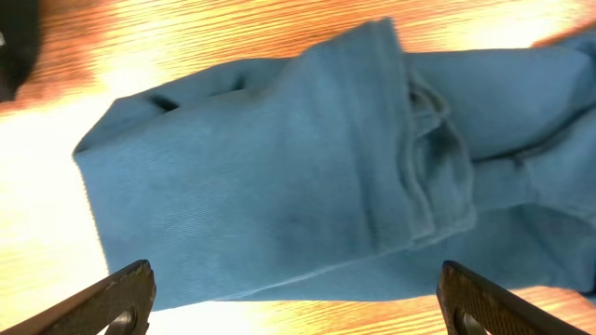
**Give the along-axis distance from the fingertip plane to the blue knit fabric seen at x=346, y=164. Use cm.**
9.0 cm

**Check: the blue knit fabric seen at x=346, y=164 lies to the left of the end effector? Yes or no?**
no

